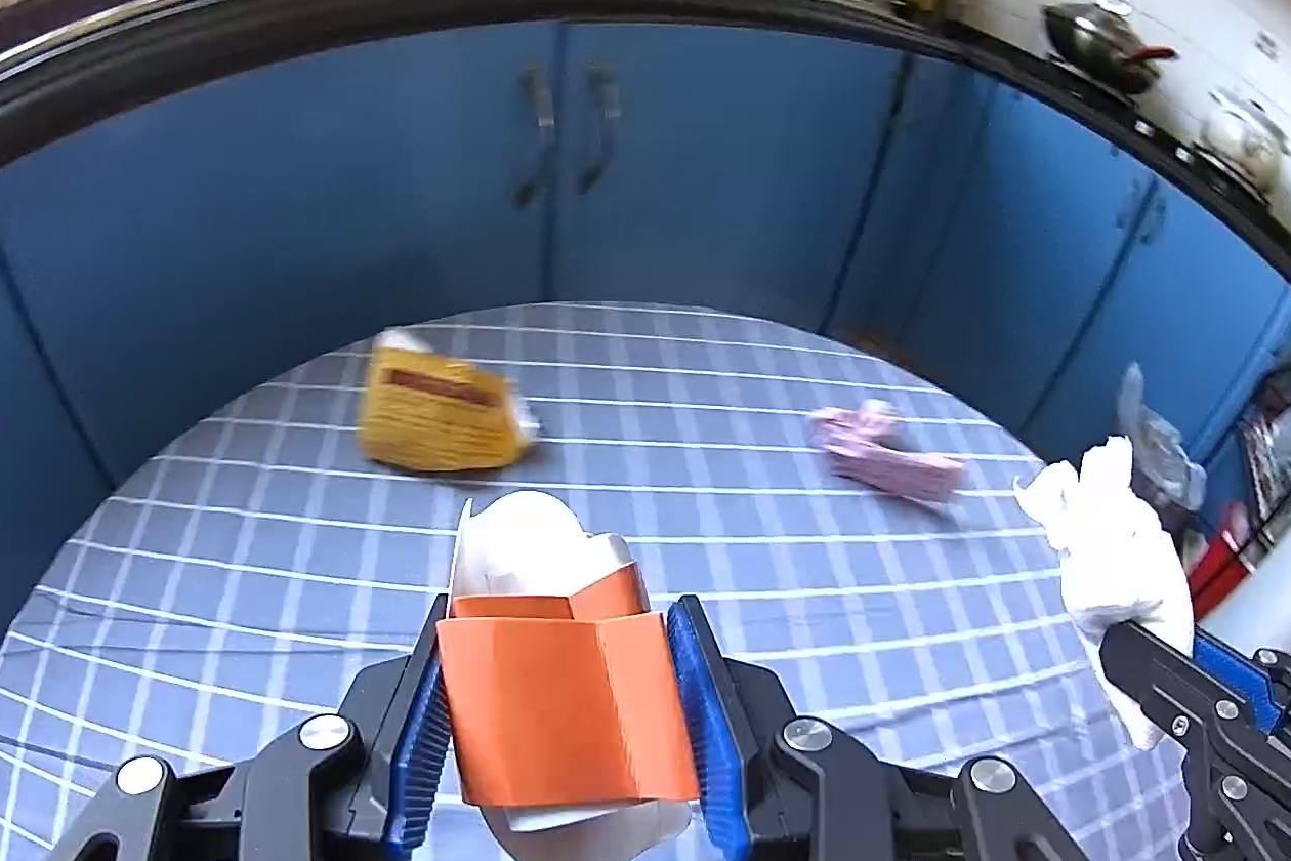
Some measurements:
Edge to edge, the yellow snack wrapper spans 4.7 centimeters.
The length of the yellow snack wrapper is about 7.5 centimeters.
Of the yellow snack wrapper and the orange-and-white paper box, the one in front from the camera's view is the orange-and-white paper box.
